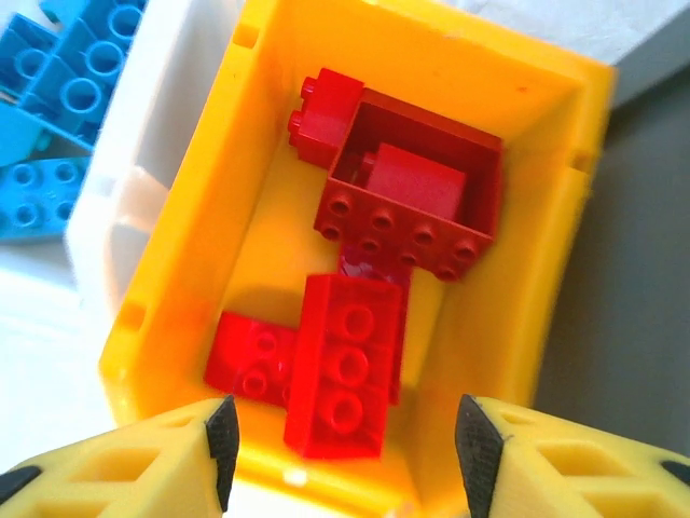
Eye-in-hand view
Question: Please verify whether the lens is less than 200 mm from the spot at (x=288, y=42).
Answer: yep

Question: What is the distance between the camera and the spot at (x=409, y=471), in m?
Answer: 0.164 m.

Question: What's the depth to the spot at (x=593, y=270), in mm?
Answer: It's roughly 136 mm from the lens.

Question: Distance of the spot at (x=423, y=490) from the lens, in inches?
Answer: The camera is 5.9 in from the spot at (x=423, y=490).

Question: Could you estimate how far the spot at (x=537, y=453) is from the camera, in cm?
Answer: Maybe 6.6 cm.

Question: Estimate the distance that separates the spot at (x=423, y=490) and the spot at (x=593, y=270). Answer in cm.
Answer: Somewhere around 9.6 cm.

